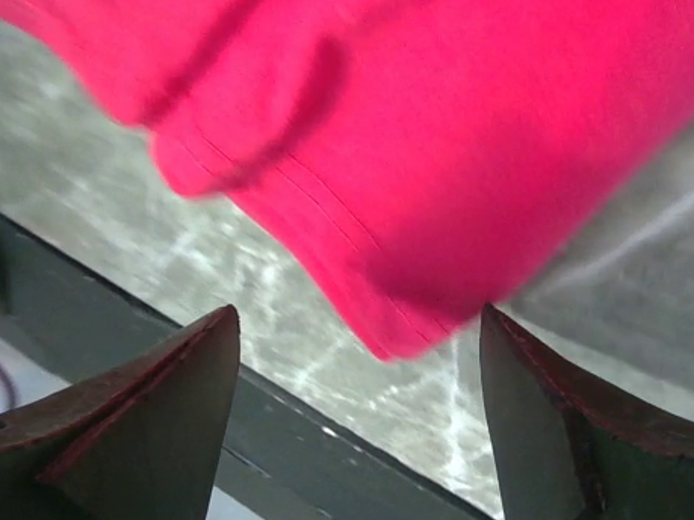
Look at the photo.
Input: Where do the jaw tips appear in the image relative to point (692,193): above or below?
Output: Below.
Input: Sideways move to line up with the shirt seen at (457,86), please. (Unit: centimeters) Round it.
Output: 2 centimetres right.
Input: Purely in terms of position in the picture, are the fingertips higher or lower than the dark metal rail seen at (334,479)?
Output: Higher.
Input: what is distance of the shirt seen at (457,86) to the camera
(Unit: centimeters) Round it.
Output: 13 centimetres.
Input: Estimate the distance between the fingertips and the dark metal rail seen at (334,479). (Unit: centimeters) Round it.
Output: 14 centimetres.
